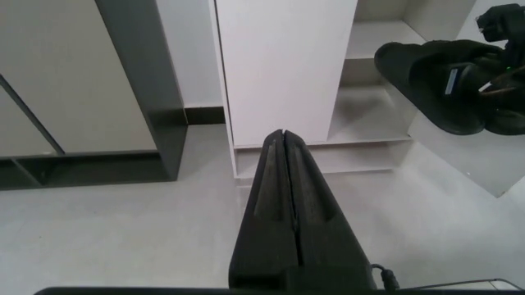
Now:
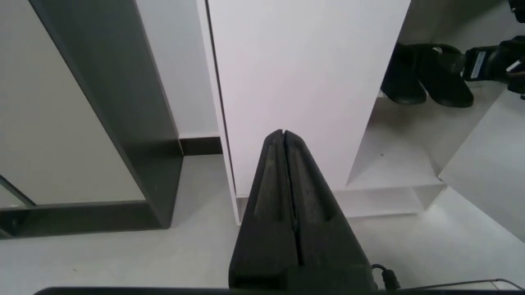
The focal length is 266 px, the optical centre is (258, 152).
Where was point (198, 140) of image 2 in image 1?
[201, 110]
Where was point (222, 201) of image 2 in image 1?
[223, 160]
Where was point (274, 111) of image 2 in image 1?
[264, 63]
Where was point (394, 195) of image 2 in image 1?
[372, 155]
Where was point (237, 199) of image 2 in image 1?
[235, 150]
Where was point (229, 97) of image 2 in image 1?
[229, 51]
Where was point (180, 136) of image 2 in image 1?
[185, 105]
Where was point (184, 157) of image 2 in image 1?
[189, 126]
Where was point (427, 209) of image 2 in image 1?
[401, 165]
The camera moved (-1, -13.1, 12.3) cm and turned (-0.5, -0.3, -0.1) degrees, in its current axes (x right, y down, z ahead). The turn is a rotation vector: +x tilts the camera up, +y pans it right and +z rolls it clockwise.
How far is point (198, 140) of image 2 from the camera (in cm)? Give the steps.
In image 1: (201, 110)
Lens distortion: small
With the camera's turn undone = (201, 110) rotated by (0.5, 0.3, 0.1) degrees = (202, 108)
Disparity in y = 108 - 140 = -32 px
Pixels from centre = 108 - 152 = -44 px
Depth = (focal length * move down - pixels from centre * move ahead) / disparity = (266 * (-13.1) - (-44) * 12.3) / (-32) = (-3484.6 - (-541.2)) / (-32) = -2943.4 / (-32) = 92.0 cm
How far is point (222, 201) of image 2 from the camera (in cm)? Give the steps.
In image 1: (223, 160)
Lens distortion: small
With the camera's turn undone = (223, 160) rotated by (0.5, 0.3, 0.1) degrees = (224, 158)
Disparity in y = 158 - 201 = -43 px
Pixels from centre = 158 - 152 = 6 px
Depth = (focal length * move down - pixels from centre * move ahead) / disparity = (266 * (-13.1) - 6 * 12.3) / (-43) = (-3484.6 - 73.8) / (-43) = -3558.4 / (-43) = 82.8 cm
